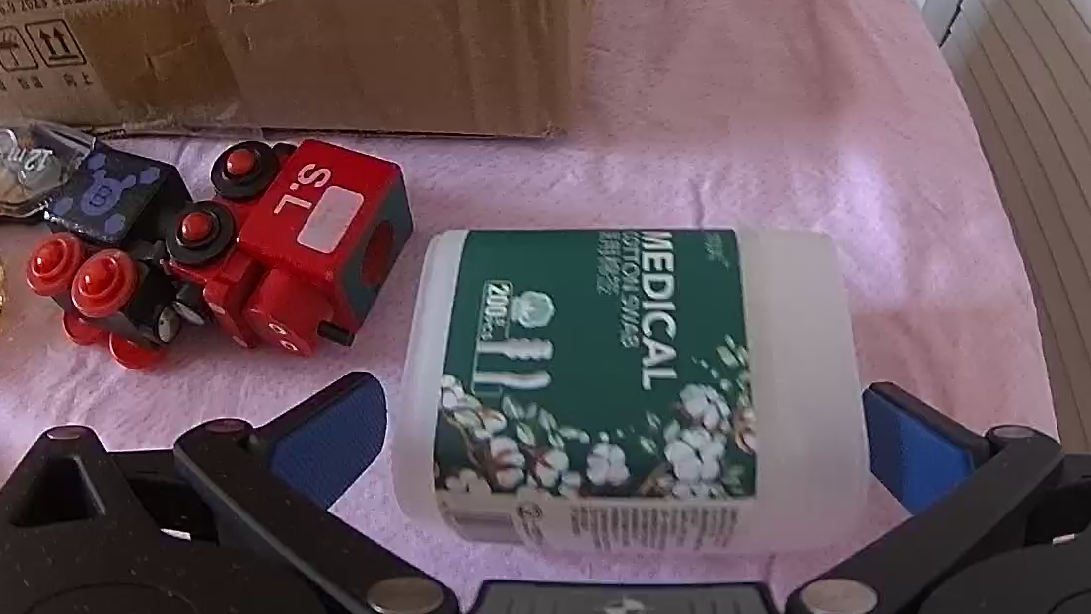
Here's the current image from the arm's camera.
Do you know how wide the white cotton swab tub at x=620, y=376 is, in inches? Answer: Maybe 3.2 inches.
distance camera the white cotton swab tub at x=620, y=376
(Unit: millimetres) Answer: Roughly 126 millimetres.
